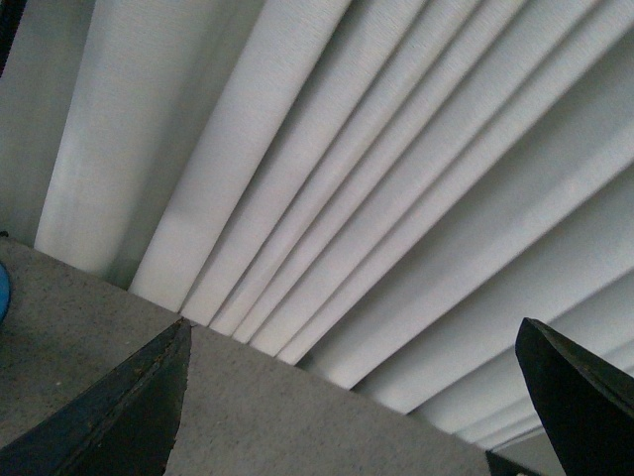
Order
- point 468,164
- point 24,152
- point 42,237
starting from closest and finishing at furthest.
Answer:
point 468,164 < point 24,152 < point 42,237

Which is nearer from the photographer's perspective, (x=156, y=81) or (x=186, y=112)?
(x=156, y=81)

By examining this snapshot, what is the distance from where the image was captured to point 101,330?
1.230 feet

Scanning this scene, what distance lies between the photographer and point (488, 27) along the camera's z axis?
0.238m

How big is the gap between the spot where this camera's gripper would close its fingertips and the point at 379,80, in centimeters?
21.0

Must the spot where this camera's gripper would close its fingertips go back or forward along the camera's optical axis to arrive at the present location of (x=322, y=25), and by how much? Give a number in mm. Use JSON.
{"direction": "forward", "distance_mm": 143}

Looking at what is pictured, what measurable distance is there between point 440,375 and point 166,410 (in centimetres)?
43.7

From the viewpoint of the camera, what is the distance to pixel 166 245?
380 millimetres

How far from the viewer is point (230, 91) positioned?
0.290 m

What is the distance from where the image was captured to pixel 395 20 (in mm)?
238

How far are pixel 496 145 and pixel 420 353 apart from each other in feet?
0.915

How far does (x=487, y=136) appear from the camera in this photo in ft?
0.912

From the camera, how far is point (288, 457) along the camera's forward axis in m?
0.390

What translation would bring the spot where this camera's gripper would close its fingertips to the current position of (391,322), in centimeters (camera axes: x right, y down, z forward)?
(7.3, 6.4, 32.8)

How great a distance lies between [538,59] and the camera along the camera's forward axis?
24.4 cm

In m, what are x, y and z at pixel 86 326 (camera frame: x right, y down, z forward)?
(-0.219, 0.079, 0.370)

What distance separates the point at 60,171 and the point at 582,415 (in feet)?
1.293

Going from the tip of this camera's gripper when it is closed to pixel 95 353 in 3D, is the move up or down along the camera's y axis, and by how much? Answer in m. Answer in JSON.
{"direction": "down", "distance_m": 0.079}

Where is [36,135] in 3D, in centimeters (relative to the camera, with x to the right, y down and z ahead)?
(-25.2, -9.6, 34.9)

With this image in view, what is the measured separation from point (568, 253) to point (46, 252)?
50.9 cm

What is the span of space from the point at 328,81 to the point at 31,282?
1.088 feet

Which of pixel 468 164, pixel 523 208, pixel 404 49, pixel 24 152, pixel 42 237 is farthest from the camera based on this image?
pixel 42 237

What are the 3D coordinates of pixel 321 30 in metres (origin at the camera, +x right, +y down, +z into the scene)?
(0.002, -0.133, 0.245)

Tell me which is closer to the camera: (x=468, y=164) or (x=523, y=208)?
(x=468, y=164)

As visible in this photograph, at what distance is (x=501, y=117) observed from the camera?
0.270 meters

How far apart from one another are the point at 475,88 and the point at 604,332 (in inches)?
11.66

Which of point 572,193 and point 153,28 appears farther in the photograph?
point 572,193
